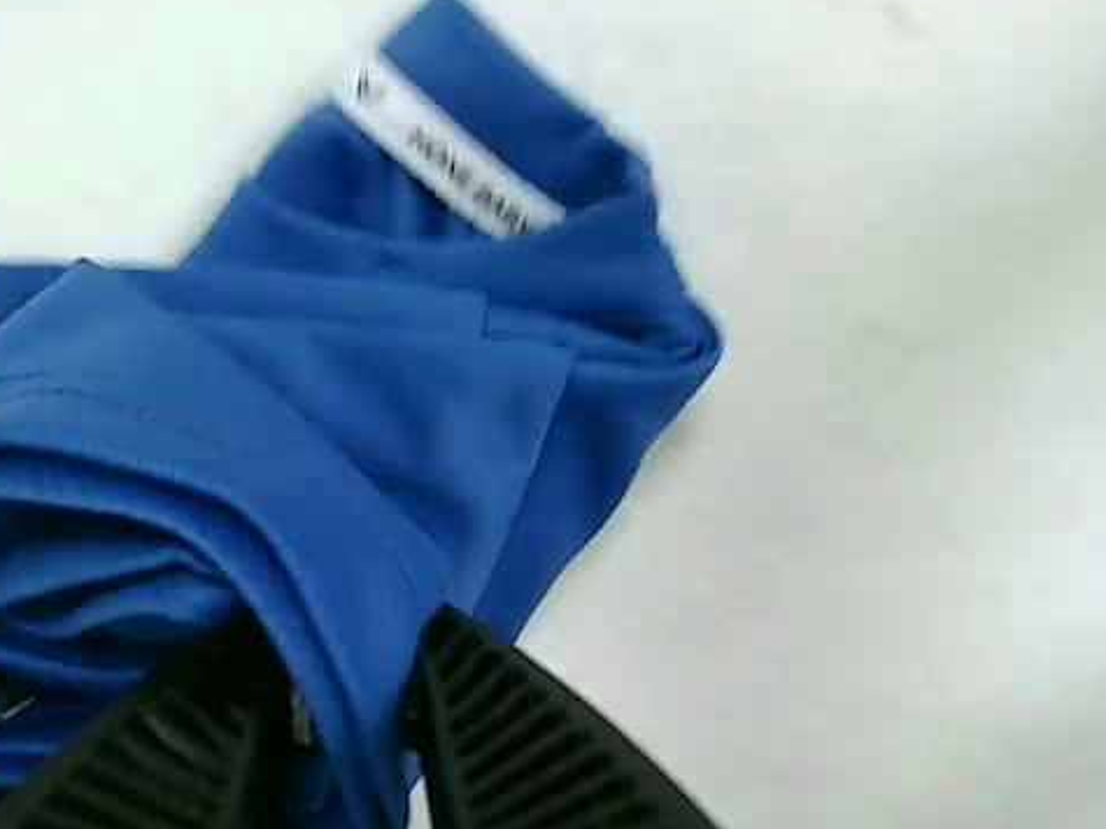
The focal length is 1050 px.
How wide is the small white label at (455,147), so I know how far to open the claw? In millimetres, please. 12 millimetres or so.
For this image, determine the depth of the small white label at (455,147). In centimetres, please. Depth: 19.3 centimetres.
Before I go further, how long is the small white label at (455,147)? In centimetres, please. close to 4.3 centimetres
